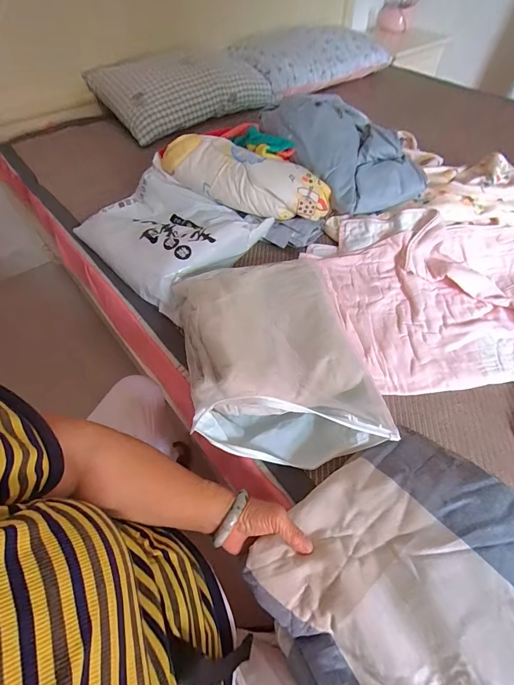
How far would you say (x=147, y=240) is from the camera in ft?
2.378

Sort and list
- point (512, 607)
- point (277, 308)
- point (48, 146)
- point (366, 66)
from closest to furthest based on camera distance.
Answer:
point (512, 607) → point (277, 308) → point (48, 146) → point (366, 66)

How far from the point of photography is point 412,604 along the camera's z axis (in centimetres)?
35.6

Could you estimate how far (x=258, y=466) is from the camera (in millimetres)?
517

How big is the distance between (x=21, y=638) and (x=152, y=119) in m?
1.232

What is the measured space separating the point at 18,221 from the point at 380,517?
1400mm

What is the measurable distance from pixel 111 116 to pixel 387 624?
1.384 metres

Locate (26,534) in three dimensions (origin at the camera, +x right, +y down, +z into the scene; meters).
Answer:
(-0.127, 0.106, 0.185)

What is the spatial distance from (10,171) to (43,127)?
0.292 meters

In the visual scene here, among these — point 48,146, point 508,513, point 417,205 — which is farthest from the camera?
point 48,146

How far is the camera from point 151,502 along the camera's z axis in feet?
1.155

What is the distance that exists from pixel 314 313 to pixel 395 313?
0.194 metres

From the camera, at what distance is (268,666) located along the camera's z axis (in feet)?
1.333

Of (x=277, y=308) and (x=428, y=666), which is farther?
(x=277, y=308)

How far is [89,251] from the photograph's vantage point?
78.2 cm

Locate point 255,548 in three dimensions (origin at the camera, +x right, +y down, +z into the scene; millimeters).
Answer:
(-2, 253, 411)

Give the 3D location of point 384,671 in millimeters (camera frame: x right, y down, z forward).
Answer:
(126, 326, 331)

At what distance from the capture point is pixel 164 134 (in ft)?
3.676

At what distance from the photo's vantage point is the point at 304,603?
38.4cm

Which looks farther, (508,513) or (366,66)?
(366,66)

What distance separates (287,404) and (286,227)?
0.526 meters

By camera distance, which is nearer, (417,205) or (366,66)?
(417,205)

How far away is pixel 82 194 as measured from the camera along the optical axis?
1.040 metres
